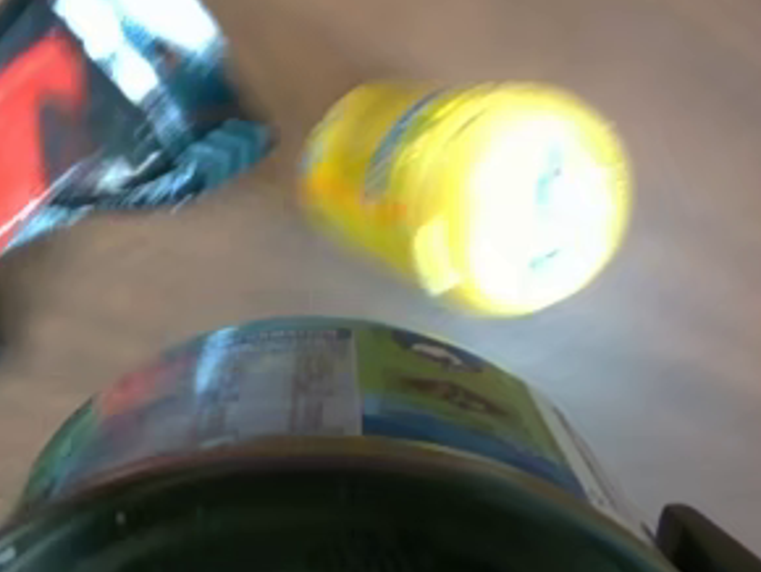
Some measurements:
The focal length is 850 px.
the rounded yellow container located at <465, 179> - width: 5.4 centimeters
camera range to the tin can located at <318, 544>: 6.4 centimeters
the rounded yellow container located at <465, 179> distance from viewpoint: 19.7 centimeters
